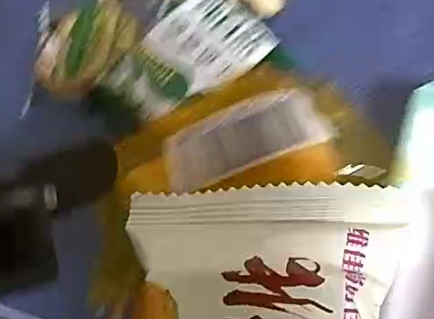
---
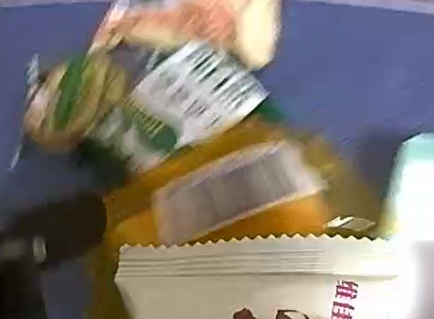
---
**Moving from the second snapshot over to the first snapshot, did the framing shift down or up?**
down

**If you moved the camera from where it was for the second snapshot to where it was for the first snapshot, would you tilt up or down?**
down

